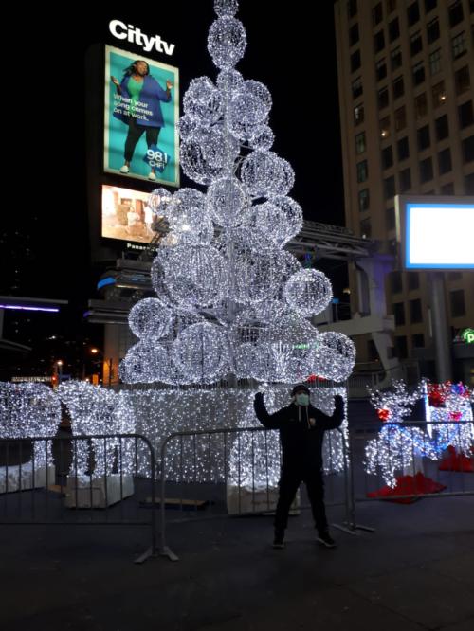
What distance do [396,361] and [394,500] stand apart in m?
20.1

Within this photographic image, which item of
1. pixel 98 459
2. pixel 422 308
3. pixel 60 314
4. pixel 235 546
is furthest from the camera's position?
pixel 60 314

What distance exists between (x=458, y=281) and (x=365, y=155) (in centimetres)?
1587

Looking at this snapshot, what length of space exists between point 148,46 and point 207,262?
1267 inches

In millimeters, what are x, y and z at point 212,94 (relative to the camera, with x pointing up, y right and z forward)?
(3864, -422, 9445)

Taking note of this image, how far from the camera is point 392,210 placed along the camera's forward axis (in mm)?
45438

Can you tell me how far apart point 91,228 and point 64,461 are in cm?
2573

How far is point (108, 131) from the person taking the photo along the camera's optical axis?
31656mm

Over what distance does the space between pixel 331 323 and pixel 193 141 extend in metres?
22.5

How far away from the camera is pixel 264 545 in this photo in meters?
5.44

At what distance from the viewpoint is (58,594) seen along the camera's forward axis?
425cm

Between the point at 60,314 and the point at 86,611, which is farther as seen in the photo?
the point at 60,314

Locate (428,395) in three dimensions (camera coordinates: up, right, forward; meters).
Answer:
(-1.70, 4.06, 11.49)

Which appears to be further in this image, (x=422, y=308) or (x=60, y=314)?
(x=60, y=314)

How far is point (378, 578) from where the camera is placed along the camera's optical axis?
14.5ft

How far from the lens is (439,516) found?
6.43 meters

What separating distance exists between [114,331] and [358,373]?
20.2m

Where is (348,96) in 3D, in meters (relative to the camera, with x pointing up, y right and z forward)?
(20.93, 10.62, 51.59)

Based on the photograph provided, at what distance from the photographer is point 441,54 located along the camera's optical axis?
42.2 metres

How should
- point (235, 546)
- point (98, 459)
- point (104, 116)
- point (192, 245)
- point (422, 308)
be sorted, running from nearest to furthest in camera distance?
1. point (235, 546)
2. point (98, 459)
3. point (192, 245)
4. point (104, 116)
5. point (422, 308)

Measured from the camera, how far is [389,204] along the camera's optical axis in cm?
4572

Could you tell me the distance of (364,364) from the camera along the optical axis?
3500cm

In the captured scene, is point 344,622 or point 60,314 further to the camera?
point 60,314
